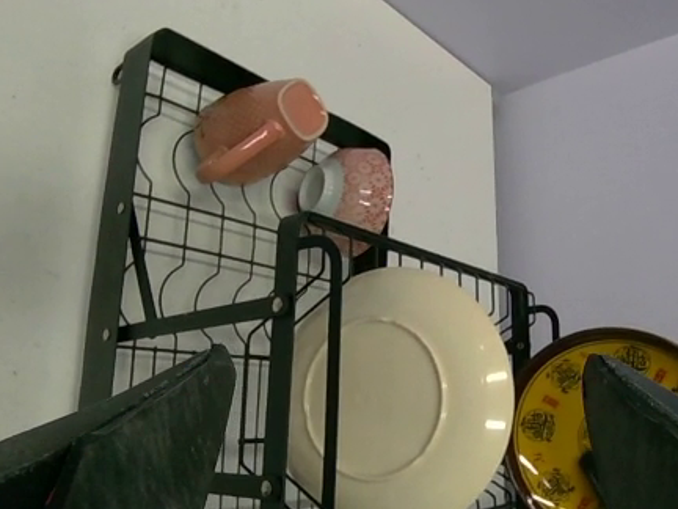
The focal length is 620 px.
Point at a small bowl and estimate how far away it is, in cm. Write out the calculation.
Location: (350, 187)
Edge pixels: (309, 170), (392, 196)
Size in pixels = √((392 − 309)² + (196 − 170)²) = 87 px
Physical size ≈ 8.8 cm
Distance = focal length × physical size / size in pixels = 620 × 8.8 / 87 = 62.7 cm
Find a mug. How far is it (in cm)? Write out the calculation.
Location: (253, 129)
Edge pixels: (198, 154), (322, 105)
Size in pixels = √((322 − 198)² + (154 − 105)²) = 133 px
Physical size ≈ 11.7 cm
Distance = focal length × physical size / size in pixels = 620 × 11.7 / 133 = 54.5 cm
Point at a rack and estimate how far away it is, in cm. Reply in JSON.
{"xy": [201, 266], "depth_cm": 55.3}
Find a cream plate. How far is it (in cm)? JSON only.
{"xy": [424, 373], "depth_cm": 32.7}
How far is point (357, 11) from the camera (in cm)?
80.3
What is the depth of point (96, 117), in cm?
50.5
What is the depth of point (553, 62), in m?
1.02
